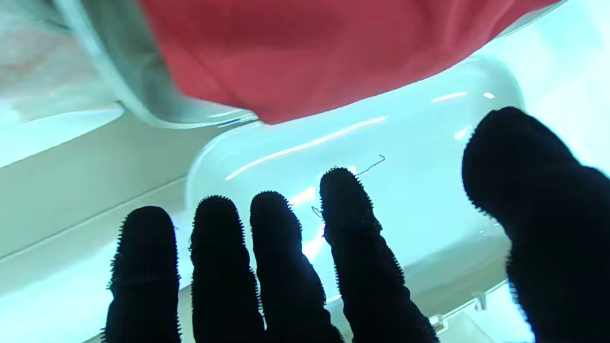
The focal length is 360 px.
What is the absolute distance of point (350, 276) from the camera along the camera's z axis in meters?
0.102

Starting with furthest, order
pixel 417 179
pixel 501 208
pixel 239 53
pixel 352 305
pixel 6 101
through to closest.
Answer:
pixel 417 179 → pixel 6 101 → pixel 239 53 → pixel 352 305 → pixel 501 208

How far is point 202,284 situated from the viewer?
0.334 feet

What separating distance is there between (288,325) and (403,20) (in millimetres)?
126

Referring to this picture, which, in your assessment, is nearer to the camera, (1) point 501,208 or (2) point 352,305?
(1) point 501,208

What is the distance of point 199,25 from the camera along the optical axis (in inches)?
5.31

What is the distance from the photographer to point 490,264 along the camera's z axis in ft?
1.089

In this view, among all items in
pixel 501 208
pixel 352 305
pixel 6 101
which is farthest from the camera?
pixel 6 101

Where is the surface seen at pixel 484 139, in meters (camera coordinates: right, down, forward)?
(0.039, -0.007, 0.078)

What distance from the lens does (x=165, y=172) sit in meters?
0.295

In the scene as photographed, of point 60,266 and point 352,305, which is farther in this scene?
point 60,266

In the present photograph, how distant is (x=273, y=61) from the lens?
0.493 feet

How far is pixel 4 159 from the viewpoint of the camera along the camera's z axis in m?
0.272

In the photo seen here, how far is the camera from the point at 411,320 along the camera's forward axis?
9.4 centimetres

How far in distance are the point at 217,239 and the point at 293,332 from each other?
0.119ft

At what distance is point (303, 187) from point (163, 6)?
0.646 feet

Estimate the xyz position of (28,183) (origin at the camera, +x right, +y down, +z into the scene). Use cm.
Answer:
(-20.7, 0.9, 27.0)

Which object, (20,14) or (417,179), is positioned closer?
(20,14)

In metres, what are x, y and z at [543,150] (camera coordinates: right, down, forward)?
(0.046, -0.004, 0.069)

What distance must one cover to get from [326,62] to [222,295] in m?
0.105

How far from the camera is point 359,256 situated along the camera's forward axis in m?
0.104

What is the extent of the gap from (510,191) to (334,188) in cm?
5.7

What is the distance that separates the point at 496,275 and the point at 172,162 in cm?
30.7
